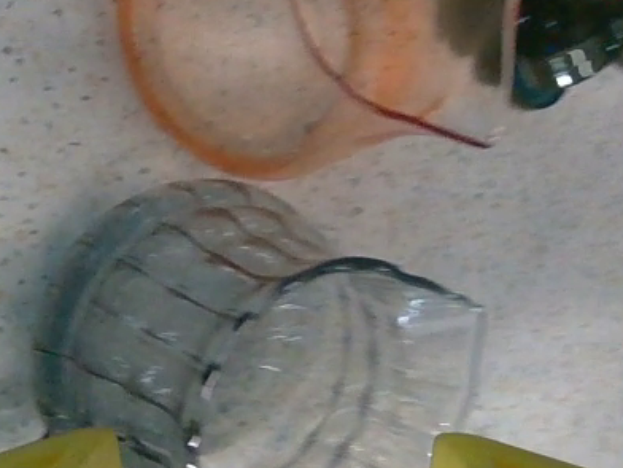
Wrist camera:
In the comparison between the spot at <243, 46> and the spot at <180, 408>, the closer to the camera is the spot at <180, 408>.
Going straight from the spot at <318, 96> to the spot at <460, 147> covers seventy-nine millimetres.
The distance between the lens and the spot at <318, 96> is two hundred forty-one millimetres.
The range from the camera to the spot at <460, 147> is two hundred eighty-five millimetres.
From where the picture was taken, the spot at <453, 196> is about two hundred eighty-five millimetres away.
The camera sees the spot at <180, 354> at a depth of one hundred thirty-three millimetres.
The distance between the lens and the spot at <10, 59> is one hundred eighty millimetres.
